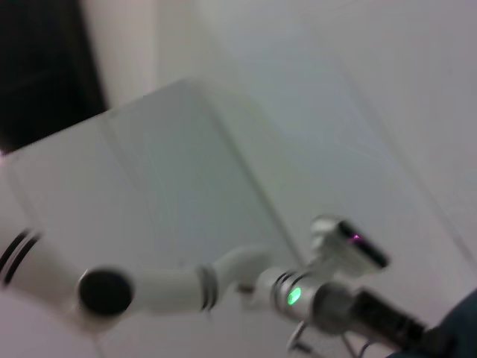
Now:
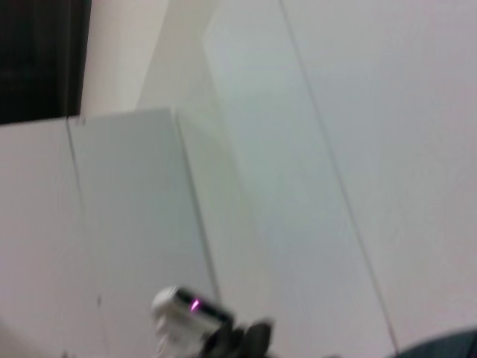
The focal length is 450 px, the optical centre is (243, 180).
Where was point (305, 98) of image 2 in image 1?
[313, 55]
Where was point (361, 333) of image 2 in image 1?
[421, 259]
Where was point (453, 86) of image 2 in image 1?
[451, 17]
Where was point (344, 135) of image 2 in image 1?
[359, 83]
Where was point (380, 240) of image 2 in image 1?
[418, 174]
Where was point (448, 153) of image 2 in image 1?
[462, 81]
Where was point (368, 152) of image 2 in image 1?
[386, 95]
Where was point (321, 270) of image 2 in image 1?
[370, 210]
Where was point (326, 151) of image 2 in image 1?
[346, 101]
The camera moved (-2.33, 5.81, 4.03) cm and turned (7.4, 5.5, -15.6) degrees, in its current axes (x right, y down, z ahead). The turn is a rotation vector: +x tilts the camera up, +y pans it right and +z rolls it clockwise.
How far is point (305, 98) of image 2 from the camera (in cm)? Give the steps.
Same point in image 1: (313, 55)
Lens distortion: small
Corrected for the turn = (313, 55) rotated by (-7.4, -5.5, 15.6) degrees = (291, 133)
Disparity in y = 133 - 98 = 35 px
Pixels from centre = 133 - 180 = -47 px
Depth = (focal length · move down - pixels from centre · move ahead) / disparity = (450 · 5.81 - (-47) · 4.03) / 35 = (2614.5 - (-189.41)) / 35 = 2803.91 / 35 = 80.1 cm
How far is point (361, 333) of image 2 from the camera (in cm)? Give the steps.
Same point in image 1: (421, 259)
Lens distortion: small
Corrected for the turn = (421, 259) rotated by (-7.4, -5.5, 15.6) degrees = (343, 357)
Disparity in y = 357 - 333 = 24 px
Pixels from centre = 357 - 180 = 177 px
Depth = (focal length · move down - pixels from centre · move ahead) / disparity = (450 · 5.81 - 177 · 4.03) / 24 = (2614.5 - 713.31) / 24 = 1901.19 / 24 = 79.2 cm
